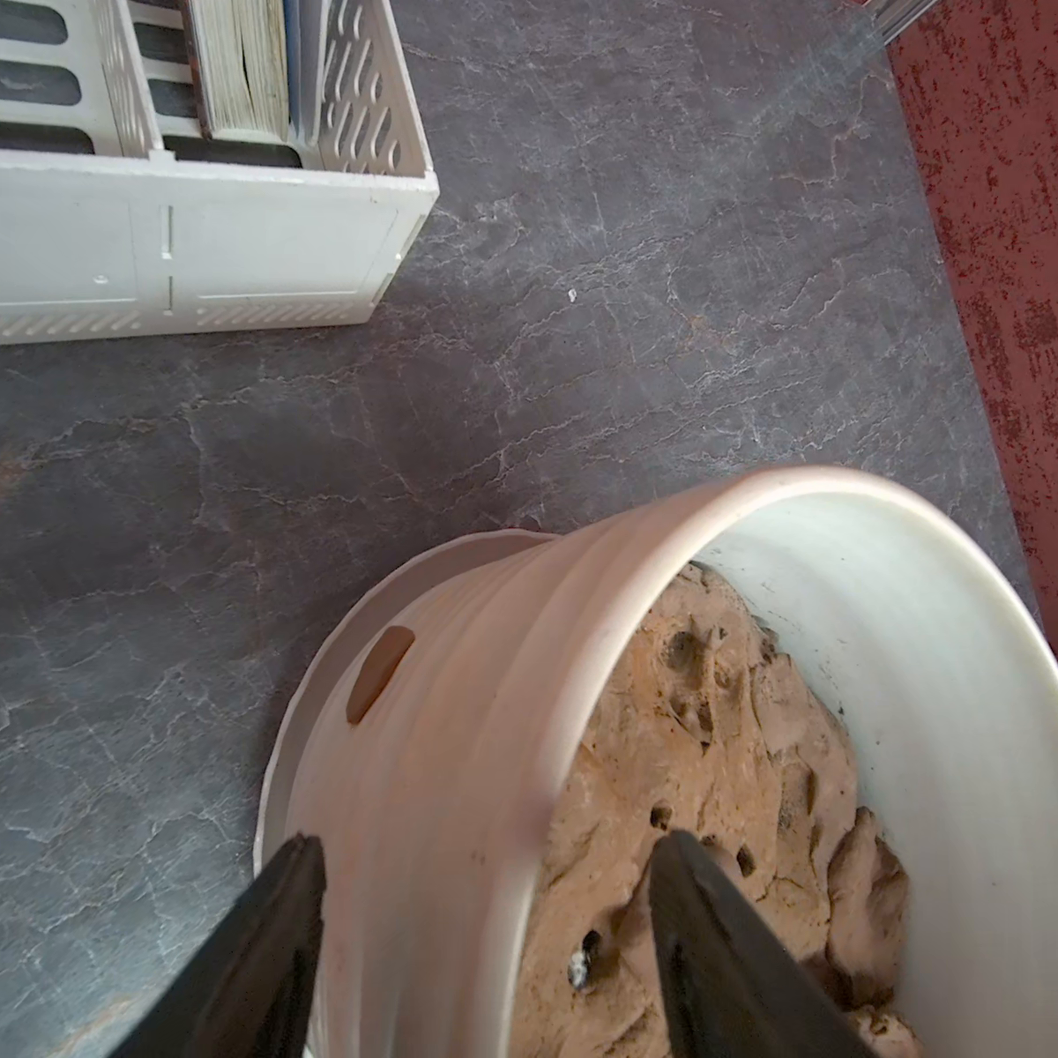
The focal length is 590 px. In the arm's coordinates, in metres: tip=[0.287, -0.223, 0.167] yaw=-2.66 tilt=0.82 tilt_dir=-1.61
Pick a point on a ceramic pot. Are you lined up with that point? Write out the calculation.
Ceramic pot: pixel (403, 707)
Where the gripper would land if lowered straight down: (489, 861)
Error right in the picture: about -0.001 m
Error up in the picture: about 0.021 m
Picture right, in the arm's axes = (cos(yaw), sin(yaw)) = (cos(-2.66), sin(-2.66)) = (-0.886, -0.463)
Picture up, in the arm's axes = (-sin(yaw), cos(yaw)) = (0.463, -0.886)
Move = error right * picture right + error up * picture up = -0.001 * (-0.886, -0.463) + 0.021 * (0.463, -0.886) = (0.011, -0.018) m
Target = tip + move = (0.287, -0.223) + (0.011, -0.018) = (0.298, -0.241) m
Length of the move = sqrt(0.011^2 + (-0.018)^2) = 0.021 m
Lined up (within 0.02 m)? 0.021 >= 0.02, so no
